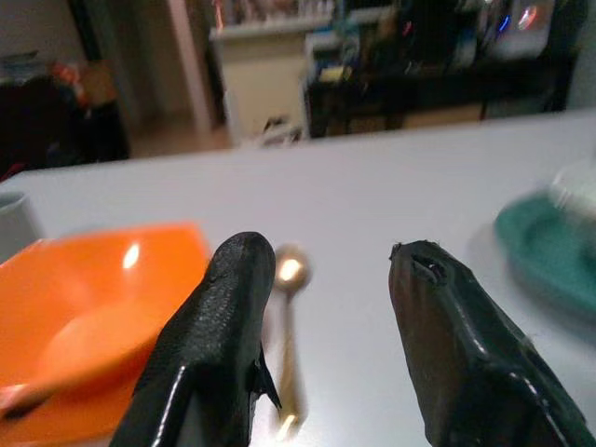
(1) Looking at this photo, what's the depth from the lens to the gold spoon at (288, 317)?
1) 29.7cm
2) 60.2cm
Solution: 1) 29.7cm
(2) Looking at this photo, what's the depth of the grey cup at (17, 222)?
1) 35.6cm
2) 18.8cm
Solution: 1) 35.6cm
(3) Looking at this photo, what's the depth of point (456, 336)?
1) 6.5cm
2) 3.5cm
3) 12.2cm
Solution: 1) 6.5cm
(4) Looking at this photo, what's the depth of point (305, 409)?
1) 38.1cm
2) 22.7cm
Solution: 2) 22.7cm
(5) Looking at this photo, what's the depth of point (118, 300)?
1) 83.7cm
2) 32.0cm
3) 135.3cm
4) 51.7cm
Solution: 2) 32.0cm
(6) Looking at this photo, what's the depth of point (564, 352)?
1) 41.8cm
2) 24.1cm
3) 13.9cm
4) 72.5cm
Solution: 2) 24.1cm
